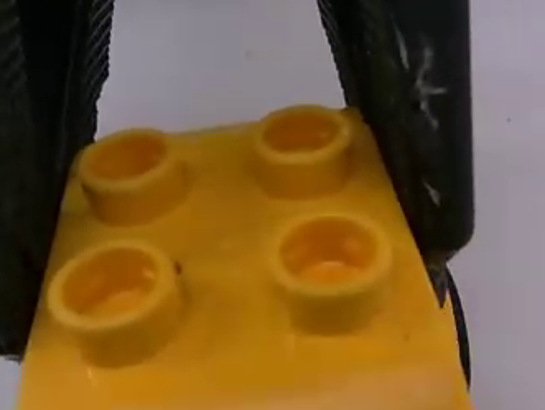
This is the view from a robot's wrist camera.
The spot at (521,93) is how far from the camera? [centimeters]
17.4 cm.
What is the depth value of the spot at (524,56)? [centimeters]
18.7 cm.
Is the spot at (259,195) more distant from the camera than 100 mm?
No.
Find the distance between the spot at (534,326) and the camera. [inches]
4.7 in.
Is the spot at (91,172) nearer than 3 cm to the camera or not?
No.
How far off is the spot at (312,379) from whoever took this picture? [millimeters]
48 mm.
